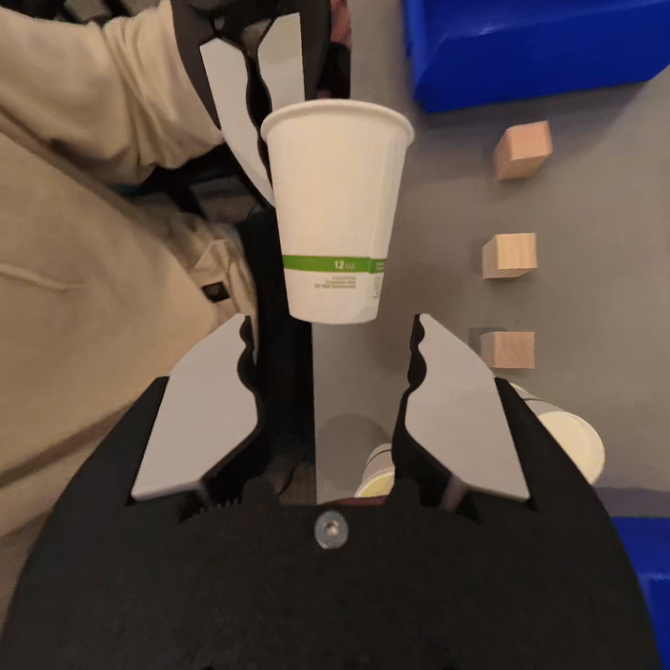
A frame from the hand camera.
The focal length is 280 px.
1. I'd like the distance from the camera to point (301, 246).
6.3 in.
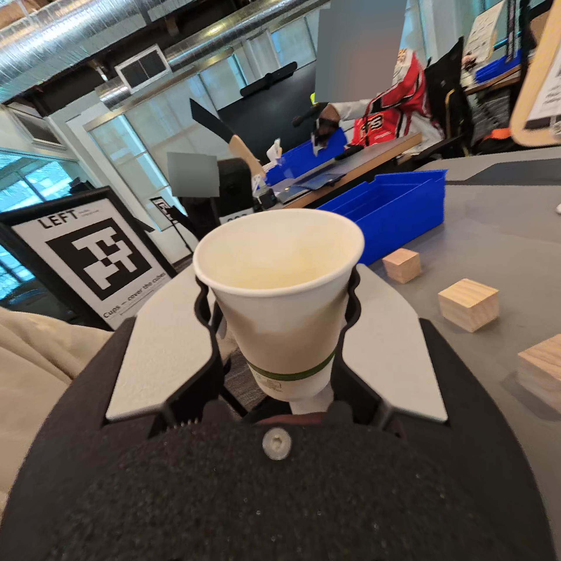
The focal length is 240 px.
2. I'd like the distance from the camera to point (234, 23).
136.0 in.
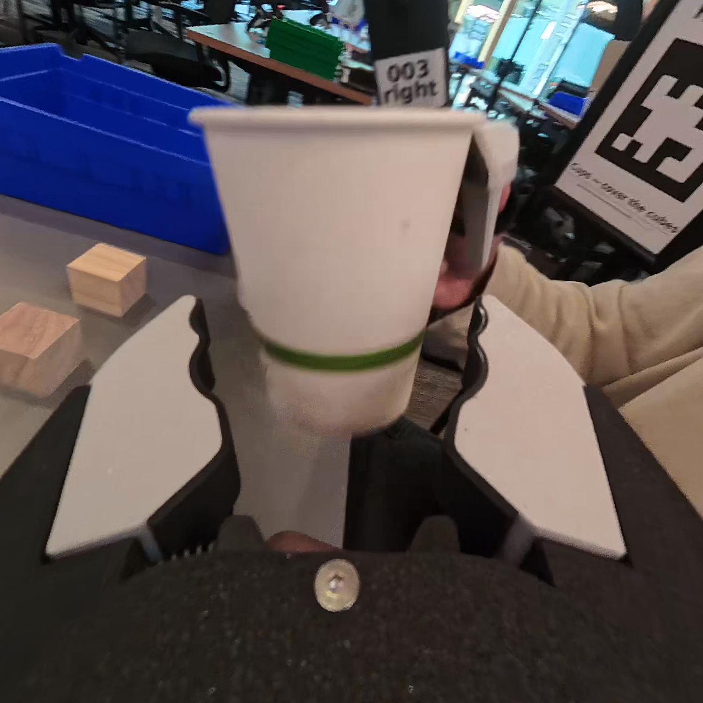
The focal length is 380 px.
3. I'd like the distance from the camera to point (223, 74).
80.5 in.
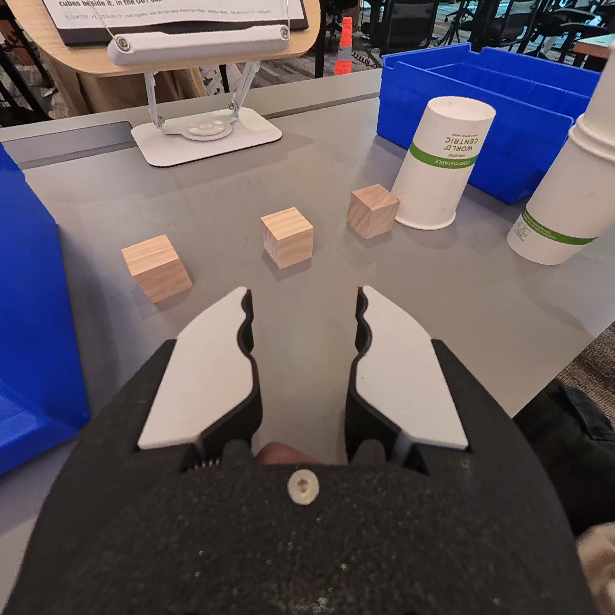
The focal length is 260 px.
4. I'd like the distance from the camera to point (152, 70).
11.7 in.
